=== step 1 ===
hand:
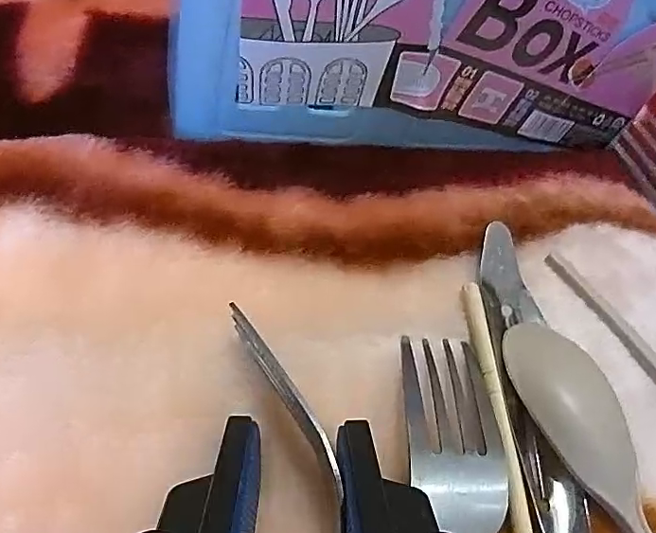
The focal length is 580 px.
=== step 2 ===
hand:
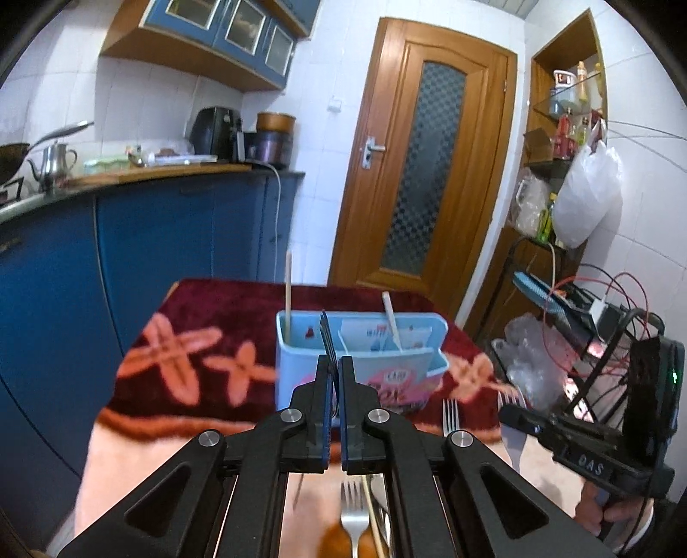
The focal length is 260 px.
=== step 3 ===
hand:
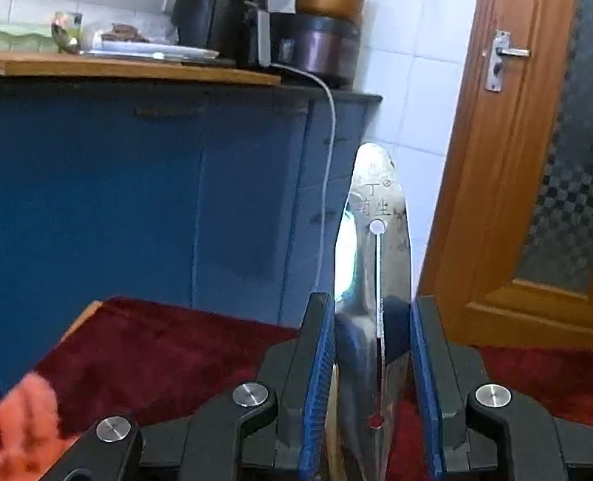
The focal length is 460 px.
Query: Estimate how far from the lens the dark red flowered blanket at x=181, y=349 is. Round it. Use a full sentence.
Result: The camera depth at the dark red flowered blanket at x=181, y=349 is 0.37 m.
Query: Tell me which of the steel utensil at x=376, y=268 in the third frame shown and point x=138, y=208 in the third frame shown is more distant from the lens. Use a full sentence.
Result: Seen from the camera, of the steel utensil at x=376, y=268 in the third frame shown and point x=138, y=208 in the third frame shown the further one is point x=138, y=208 in the third frame shown.
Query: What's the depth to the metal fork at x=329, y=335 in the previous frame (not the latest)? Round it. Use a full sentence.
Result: The metal fork at x=329, y=335 in the previous frame (not the latest) sits 0.14 m from the camera.
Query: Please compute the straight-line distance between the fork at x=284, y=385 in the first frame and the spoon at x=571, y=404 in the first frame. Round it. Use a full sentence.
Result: The fork at x=284, y=385 in the first frame and the spoon at x=571, y=404 in the first frame sit about 0.07 m from each other.
